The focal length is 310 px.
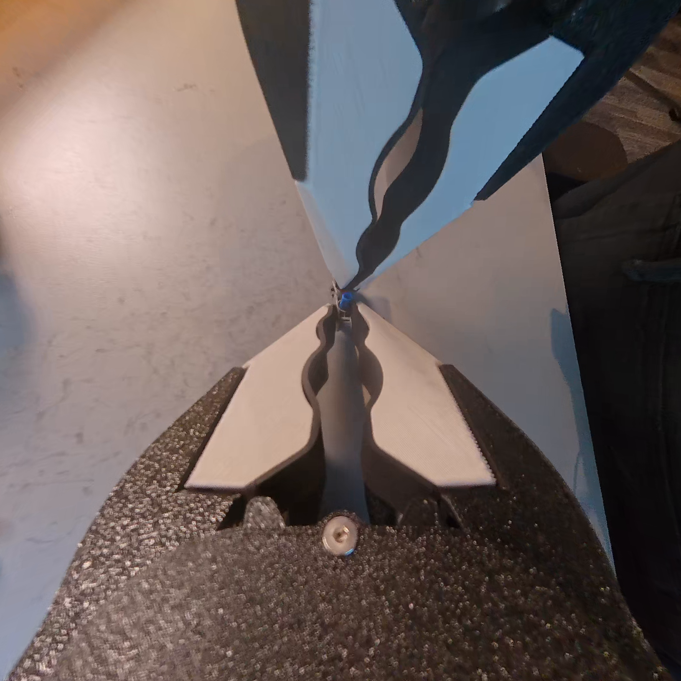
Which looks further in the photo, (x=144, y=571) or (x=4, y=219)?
(x=4, y=219)

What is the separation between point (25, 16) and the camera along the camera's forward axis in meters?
0.182

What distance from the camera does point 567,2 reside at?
2.40 inches

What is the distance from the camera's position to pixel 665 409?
136 mm

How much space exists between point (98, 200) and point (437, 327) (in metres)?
0.188

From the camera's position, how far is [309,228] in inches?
7.01

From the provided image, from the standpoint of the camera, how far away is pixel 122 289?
0.149m

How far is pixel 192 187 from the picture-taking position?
171 mm

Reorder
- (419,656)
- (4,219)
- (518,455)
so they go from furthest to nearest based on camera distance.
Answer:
(4,219) → (518,455) → (419,656)

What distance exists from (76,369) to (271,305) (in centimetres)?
8.6

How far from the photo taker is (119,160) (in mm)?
167

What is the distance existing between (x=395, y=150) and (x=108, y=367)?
209 millimetres

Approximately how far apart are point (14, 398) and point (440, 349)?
0.631 feet

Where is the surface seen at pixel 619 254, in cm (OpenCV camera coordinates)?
(16.3, -5.1, 17.3)

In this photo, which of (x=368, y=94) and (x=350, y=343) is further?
(x=350, y=343)

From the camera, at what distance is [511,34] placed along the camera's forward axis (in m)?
0.067

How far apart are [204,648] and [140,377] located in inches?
4.83

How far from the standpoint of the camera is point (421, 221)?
0.343 ft

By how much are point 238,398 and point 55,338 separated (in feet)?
0.360

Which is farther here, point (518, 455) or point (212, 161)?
point (212, 161)

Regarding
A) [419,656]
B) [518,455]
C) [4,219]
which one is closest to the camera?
[419,656]

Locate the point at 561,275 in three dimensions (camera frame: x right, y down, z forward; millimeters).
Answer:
(151, -45, 204)

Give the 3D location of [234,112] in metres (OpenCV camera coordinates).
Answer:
(-0.064, -0.141, 0.191)
